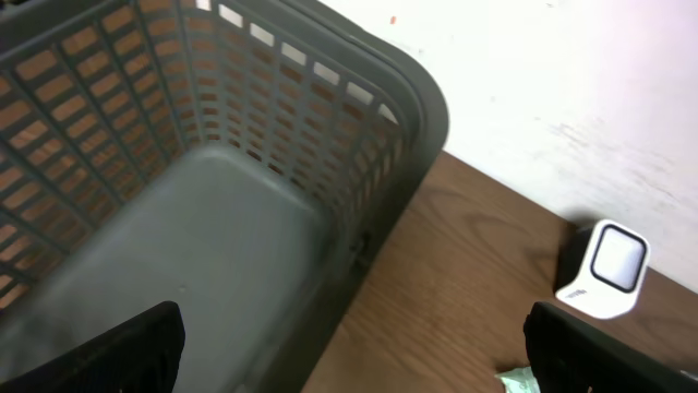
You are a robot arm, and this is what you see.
- the surface at (544,83) distance to camera: 45.0 cm
- camera depth of the surface at (618,127): 44.9 cm
- the surface at (471,306) depth: 49.8 cm
- distance camera to the surface at (129,300): 38.2 cm
- estimated depth of the surface at (251,135): 44.4 cm
- depth at the surface at (103,102): 32.2 cm
